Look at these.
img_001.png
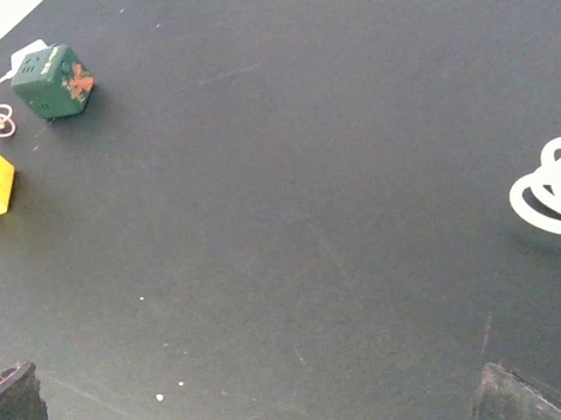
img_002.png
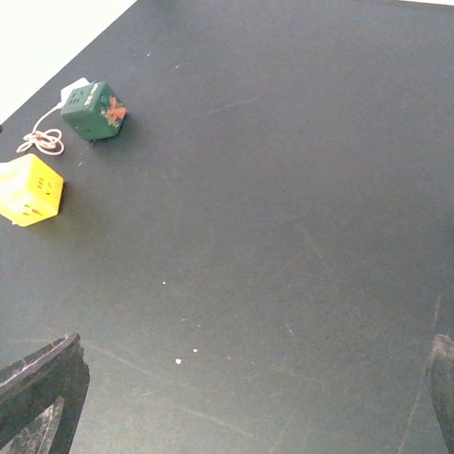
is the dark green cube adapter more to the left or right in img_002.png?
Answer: left
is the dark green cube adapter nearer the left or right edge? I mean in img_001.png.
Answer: left
